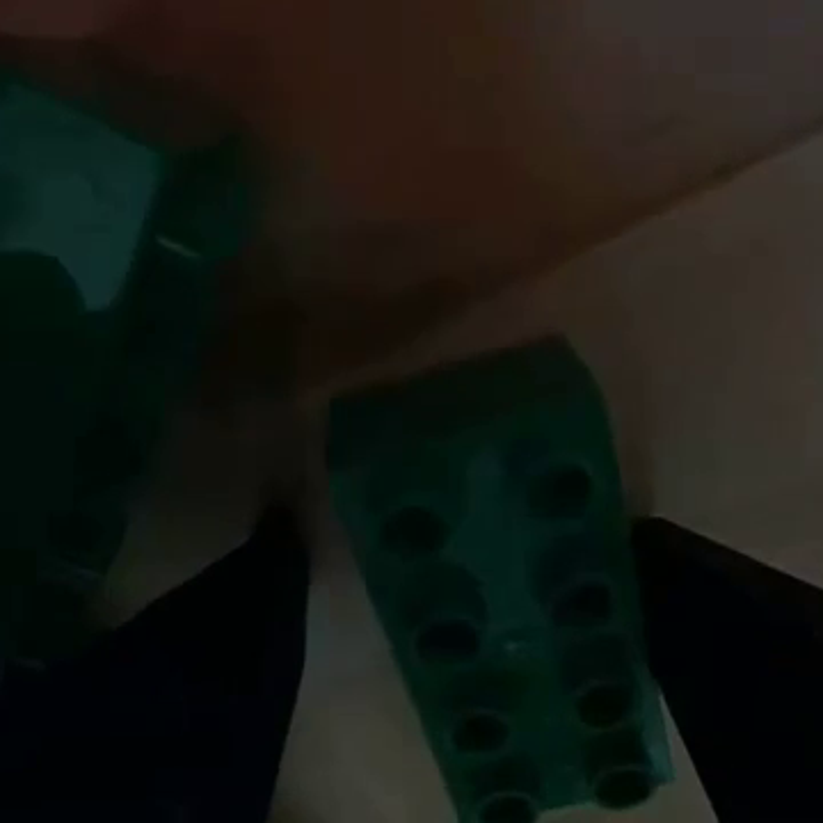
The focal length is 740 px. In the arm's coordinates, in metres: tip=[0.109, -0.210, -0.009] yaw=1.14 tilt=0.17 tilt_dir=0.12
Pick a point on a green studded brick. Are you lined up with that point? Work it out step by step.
Green studded brick: pixel (506, 574)
Spot straight below the gripper: (475, 547)
Offset right in the picture ≈ 0.001 m
Offset up in the picture ≈ 0.010 m (measured in the arm's xy plane; from this camera angle, the point appears below the landing spot)
Picture right, in the arm's axes = (cos(yaw), sin(yaw)) = (cos(1.14), sin(1.14)) = (0.418, 0.909)
Picture up, in the arm's axes = (-sin(yaw), cos(yaw)) = (-0.909, 0.418)
Move = offset right × picture right + offset up × picture up = 0.001 × (0.418, 0.909) + 0.010 × (-0.909, 0.418) = (-0.009, 0.005) m
Target = tip + move = (0.109, -0.210) + (-0.009, 0.005) = (0.100, -0.205) m
Length of the move = √((-0.009)² + 0.005²) = 0.010 m
Lined up (within 0.02 m)? 0.010 < 0.02, so yes
